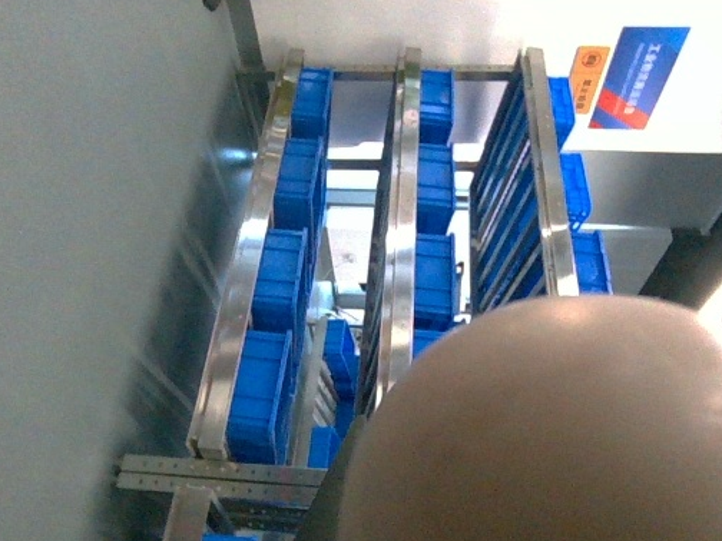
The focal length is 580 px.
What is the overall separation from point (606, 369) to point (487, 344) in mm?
17

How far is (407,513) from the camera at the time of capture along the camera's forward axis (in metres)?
0.076

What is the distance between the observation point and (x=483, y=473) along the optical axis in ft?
0.237

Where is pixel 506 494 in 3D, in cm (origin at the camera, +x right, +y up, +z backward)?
(1.8, -2.8, -7.0)

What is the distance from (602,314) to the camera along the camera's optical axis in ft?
0.273

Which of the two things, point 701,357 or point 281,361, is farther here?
point 281,361

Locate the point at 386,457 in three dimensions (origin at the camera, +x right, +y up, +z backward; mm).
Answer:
(4, -27, -82)

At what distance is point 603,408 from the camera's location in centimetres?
7.2

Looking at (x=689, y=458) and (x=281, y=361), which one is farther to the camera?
(x=281, y=361)

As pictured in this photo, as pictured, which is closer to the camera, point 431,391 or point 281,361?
point 431,391

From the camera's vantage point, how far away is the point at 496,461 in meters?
0.072

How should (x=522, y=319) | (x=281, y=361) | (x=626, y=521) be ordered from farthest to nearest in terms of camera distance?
(x=281, y=361) > (x=522, y=319) > (x=626, y=521)

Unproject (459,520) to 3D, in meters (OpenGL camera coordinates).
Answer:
(0.012, -0.032, -0.071)

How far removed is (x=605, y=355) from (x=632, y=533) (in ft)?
0.074

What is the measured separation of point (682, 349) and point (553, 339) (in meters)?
0.017

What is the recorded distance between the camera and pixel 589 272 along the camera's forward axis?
1950 millimetres

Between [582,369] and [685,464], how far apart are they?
1.6cm

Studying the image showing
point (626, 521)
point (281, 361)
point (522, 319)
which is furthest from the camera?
point (281, 361)

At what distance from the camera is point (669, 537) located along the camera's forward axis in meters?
0.063

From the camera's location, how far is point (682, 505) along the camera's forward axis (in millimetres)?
65

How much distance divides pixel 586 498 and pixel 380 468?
1.12 inches

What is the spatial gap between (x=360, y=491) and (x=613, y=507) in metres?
0.035

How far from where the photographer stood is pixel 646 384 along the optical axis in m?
0.073
